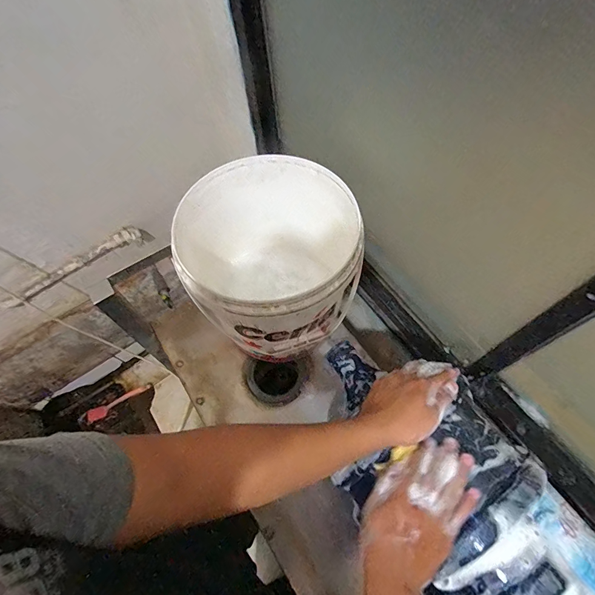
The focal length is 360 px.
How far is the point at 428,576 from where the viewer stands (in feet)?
1.29

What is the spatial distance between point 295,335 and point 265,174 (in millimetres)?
310

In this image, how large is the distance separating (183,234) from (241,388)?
1.107 feet

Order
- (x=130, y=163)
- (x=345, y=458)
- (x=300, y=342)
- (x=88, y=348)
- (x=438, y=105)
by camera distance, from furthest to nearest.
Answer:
(x=88, y=348)
(x=130, y=163)
(x=438, y=105)
(x=300, y=342)
(x=345, y=458)

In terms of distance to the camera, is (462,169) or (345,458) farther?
(462,169)

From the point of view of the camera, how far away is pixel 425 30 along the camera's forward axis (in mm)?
690

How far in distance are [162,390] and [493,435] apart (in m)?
1.29

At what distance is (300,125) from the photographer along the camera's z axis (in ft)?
2.67

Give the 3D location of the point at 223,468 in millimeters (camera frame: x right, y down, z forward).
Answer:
(-72, 169, 352)

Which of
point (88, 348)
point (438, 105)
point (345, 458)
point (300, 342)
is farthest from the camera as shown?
point (88, 348)

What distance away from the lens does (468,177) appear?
0.79 meters

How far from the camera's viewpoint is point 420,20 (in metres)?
0.68

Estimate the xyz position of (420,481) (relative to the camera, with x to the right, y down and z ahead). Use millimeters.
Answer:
(144, 215, 417)

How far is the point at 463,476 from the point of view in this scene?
425 mm

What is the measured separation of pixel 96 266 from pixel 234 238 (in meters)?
0.56

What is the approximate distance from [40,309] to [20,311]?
4.7 centimetres

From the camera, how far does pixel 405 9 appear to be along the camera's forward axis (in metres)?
0.67

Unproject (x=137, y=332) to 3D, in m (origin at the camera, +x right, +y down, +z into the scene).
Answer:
(-0.339, 0.074, 0.756)

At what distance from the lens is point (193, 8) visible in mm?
857

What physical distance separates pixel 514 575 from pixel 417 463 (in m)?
0.15

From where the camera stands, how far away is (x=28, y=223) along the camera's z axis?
35.05 inches

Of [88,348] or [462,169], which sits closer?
[462,169]

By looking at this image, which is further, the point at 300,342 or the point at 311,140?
the point at 311,140
